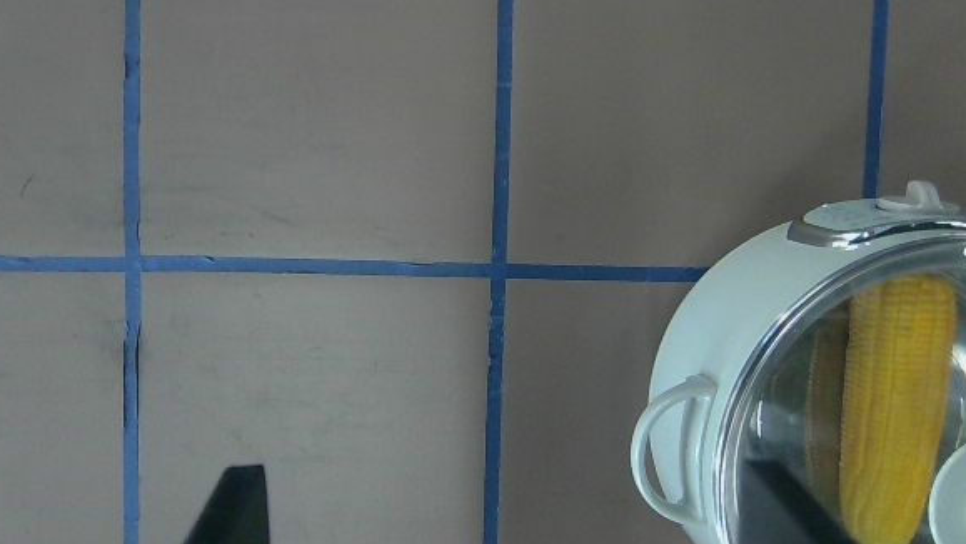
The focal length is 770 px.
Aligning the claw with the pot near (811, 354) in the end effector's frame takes 8.6 in right and 2.7 in down.
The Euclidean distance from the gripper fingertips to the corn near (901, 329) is 13.6 in.
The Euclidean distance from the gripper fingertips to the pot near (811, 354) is 15.2 in.
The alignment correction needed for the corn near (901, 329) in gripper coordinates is 9.3 in right and 1.5 in down.
